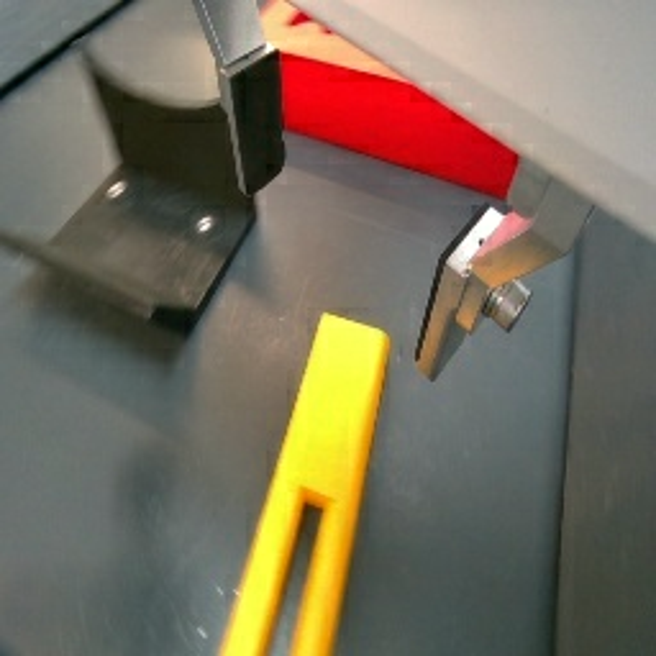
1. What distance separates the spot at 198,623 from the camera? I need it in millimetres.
roughly 167 millimetres
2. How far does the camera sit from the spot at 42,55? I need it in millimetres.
roughly 398 millimetres
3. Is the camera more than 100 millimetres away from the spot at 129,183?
yes
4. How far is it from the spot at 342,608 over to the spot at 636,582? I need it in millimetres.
roughly 111 millimetres
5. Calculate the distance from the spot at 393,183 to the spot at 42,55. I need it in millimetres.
roughly 370 millimetres
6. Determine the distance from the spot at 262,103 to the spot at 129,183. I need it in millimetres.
roughly 180 millimetres
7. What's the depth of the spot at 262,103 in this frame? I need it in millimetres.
roughly 162 millimetres
